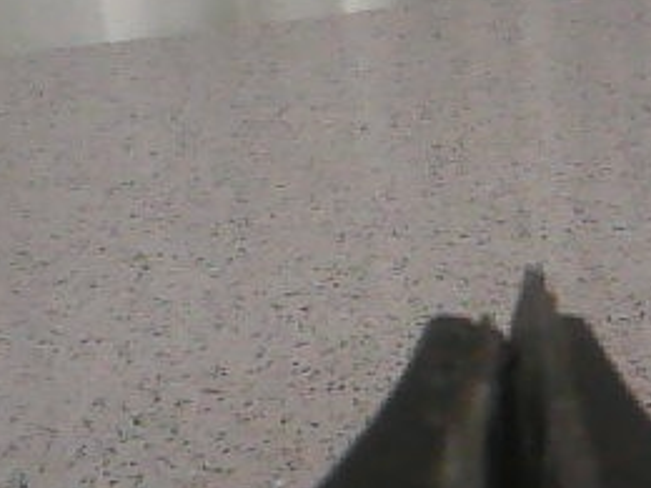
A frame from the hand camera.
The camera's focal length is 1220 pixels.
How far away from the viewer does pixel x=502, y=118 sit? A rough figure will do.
Roughly 0.57 m
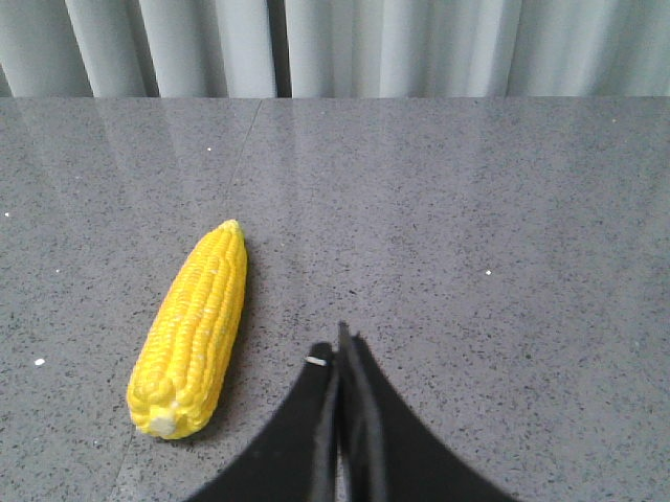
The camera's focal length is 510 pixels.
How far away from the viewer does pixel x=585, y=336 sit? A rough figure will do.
Roughly 0.34 m
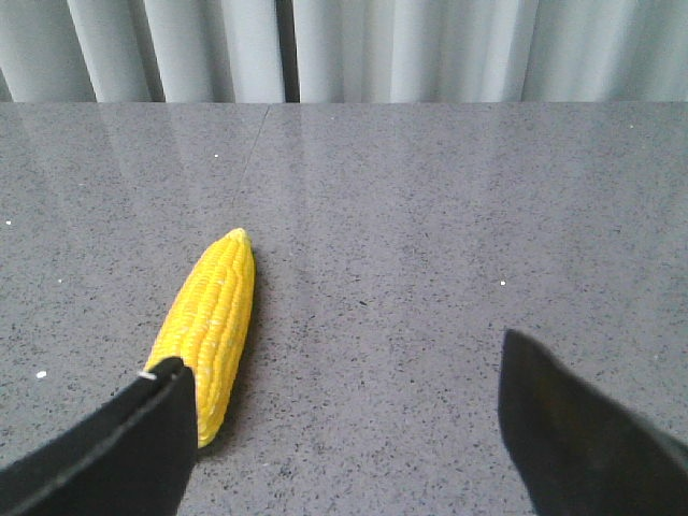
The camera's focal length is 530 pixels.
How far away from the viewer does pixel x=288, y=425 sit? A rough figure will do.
Roughly 0.30 m
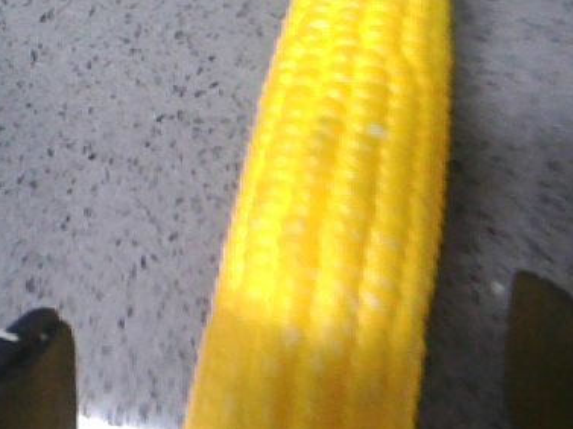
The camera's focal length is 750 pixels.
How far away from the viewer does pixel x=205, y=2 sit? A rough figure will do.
Roughly 0.22 m
